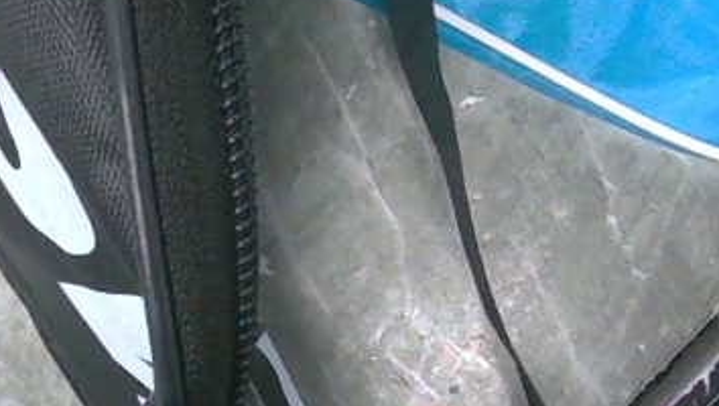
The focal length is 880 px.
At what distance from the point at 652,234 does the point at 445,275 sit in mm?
55

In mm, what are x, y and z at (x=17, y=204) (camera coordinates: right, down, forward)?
(-93, 0, 230)

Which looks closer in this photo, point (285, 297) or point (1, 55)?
point (1, 55)

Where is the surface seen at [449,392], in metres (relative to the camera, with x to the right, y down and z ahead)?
(0.025, 0.054, 0.251)

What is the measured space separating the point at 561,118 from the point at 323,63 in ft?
0.21

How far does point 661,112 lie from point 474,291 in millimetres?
65

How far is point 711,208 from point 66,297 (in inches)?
6.91

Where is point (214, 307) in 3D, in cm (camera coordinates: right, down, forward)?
(-1.9, 1.4, 11.2)

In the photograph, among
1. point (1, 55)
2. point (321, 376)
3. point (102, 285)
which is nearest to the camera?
point (1, 55)

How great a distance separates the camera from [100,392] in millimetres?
244

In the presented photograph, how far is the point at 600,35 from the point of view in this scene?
0.722 ft

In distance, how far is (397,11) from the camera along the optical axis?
22.4 centimetres

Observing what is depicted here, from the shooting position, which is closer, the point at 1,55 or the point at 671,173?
the point at 1,55

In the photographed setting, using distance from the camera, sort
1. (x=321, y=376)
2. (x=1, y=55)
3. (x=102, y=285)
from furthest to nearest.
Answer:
(x=321, y=376) → (x=102, y=285) → (x=1, y=55)

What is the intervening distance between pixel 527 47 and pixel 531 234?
52 mm

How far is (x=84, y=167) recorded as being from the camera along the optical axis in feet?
0.69

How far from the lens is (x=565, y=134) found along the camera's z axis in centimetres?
24.1

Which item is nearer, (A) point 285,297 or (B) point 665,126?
(B) point 665,126

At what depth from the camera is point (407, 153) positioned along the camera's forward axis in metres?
0.24

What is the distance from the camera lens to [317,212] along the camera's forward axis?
24.2cm

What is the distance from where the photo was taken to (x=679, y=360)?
25.1 centimetres

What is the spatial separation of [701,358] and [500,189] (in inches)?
2.90

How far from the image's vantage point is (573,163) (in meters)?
0.24
